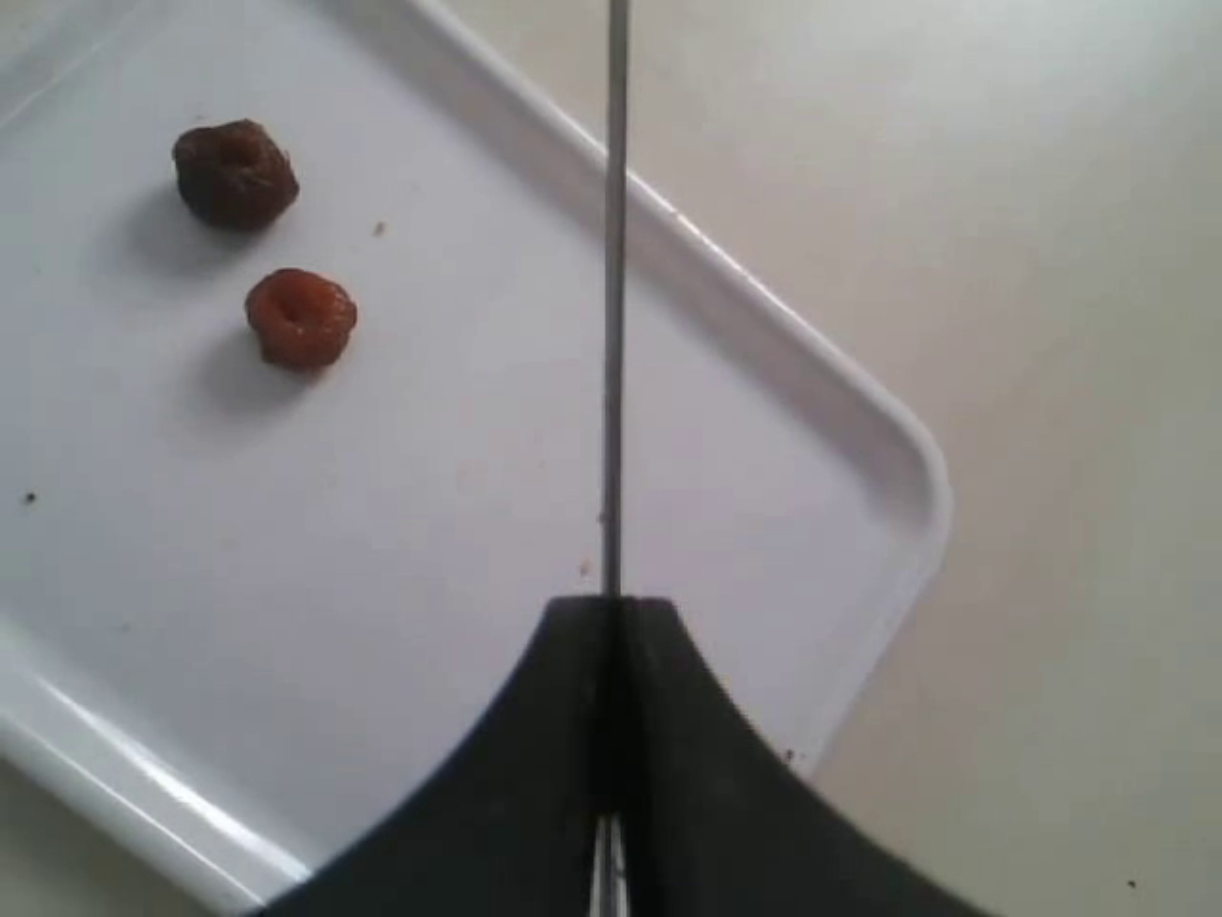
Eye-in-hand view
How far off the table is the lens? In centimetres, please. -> It's 23.2 centimeters up.
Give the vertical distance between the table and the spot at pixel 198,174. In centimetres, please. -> Its height is 1.7 centimeters.
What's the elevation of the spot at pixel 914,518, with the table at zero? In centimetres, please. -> It's 0.0 centimeters up.
